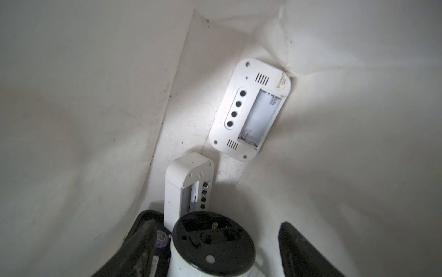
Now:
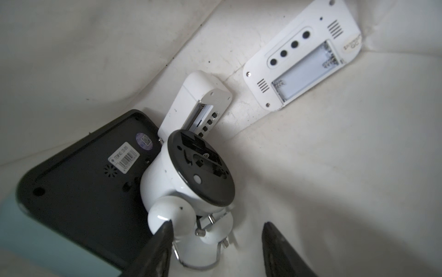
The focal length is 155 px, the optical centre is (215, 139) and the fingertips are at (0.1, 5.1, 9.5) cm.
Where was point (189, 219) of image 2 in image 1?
out of view
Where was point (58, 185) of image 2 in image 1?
out of view
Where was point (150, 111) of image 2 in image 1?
[155, 204]
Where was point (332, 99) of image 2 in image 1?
[292, 127]
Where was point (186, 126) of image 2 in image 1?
[184, 210]
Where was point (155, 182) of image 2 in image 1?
out of view
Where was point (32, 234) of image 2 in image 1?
out of view
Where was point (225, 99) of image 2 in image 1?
[207, 168]
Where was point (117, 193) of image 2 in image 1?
out of view
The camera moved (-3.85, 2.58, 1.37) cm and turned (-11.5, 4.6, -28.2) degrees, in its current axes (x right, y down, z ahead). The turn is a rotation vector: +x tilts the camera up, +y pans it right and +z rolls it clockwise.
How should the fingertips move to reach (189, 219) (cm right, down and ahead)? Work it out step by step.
Same point in image 1: out of view, so can't triangulate
Depth ≈ 11.0 cm
Right of the camera ≈ -1.8 cm
Down from the camera ≈ 5.3 cm
From the fingertips = (right, down, depth) - fingertips = (-1.8, 5.3, 11.0) - (0.1, 5.1, 9.5) = (-1.9, 0.2, 1.5) cm
Between the fingers? maybe
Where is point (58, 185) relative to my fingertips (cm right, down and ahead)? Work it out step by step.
Same point in image 1: out of view, so can't triangulate
Depth ≈ 9.9 cm
Right of the camera ≈ -10.1 cm
Down from the camera ≈ 2.8 cm
From the fingertips = (right, down, depth) - fingertips = (-10.1, 2.8, 9.9) - (0.1, 5.1, 9.5) = (-10.2, -2.3, 0.4) cm
Between the fingers? no
